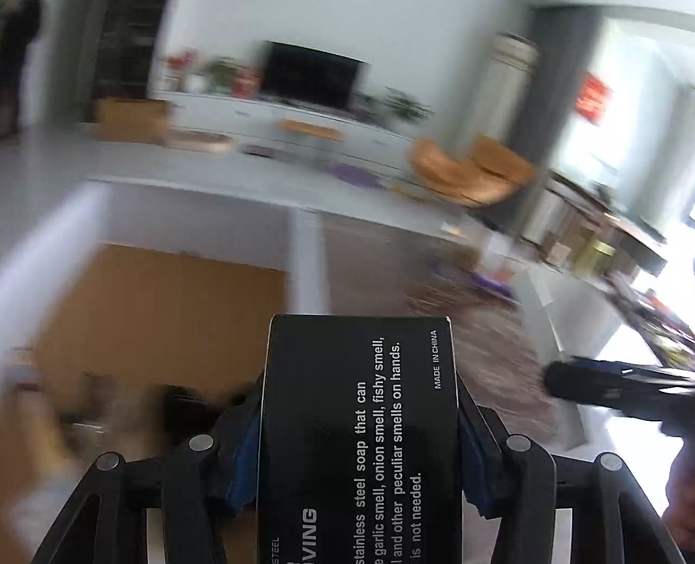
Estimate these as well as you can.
[request] Tell me if the black box at pixel (360, 465) is beyond 4 centimeters from the camera. (Y/N)
[reply] Y
[request] Tell me if pixel (468, 153) is beyond 100 centimeters from the camera. (Y/N)
[reply] Y
[request] Tell me if pixel (229, 124) is beyond 500 centimeters from the camera. (Y/N)
[reply] N
[request] Tell me if pixel (468, 72) is beyond 630 centimeters from the camera. (Y/N)
[reply] N
[request] Tell me if pixel (202, 53) is beyond 100 centimeters from the camera. (Y/N)
[reply] Y
[request] Tell me if pixel (572, 103) is beyond 480 centimeters from the camera. (Y/N)
[reply] N
[request] Work out how far pixel (321, 45) is from the camera's viewpoint.
[reply] That's 264 centimeters.
[request] Pixel (561, 49) — depth?
[reply] That's 211 centimeters.
